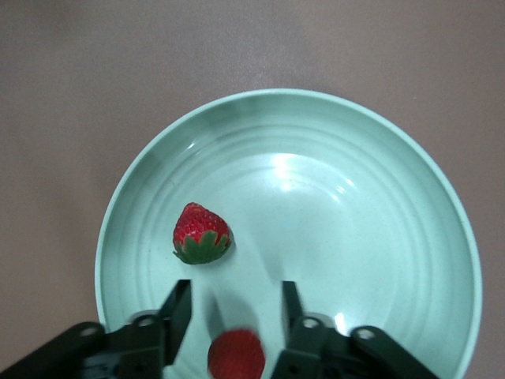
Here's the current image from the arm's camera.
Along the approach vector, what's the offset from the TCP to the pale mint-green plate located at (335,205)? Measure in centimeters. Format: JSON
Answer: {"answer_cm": 1.6}
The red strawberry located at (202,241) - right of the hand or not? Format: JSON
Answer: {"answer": false}
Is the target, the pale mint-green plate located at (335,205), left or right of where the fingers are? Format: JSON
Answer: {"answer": "right"}
